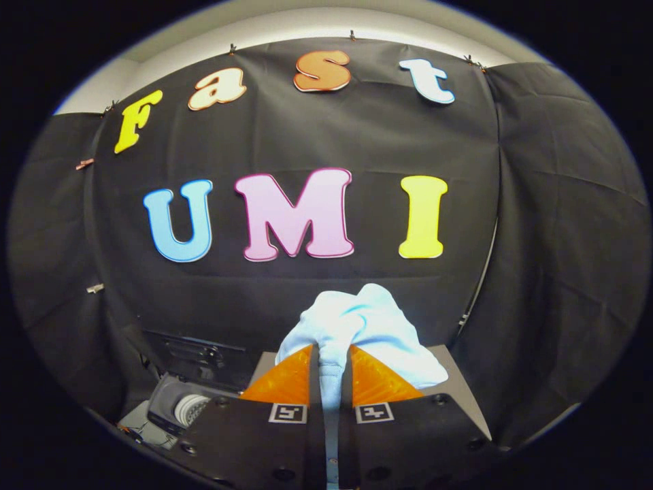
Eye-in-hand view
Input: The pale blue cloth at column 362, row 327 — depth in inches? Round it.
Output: Around 6 inches.
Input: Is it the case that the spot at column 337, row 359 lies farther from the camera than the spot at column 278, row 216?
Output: no
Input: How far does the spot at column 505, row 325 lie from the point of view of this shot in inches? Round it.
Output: The spot at column 505, row 325 sits about 23 inches away.
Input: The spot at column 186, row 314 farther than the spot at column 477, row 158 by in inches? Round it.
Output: Close to 5 inches.
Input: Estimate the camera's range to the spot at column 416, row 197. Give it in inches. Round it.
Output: I'd estimate 26 inches.
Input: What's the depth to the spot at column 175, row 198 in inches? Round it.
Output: Close to 25 inches.
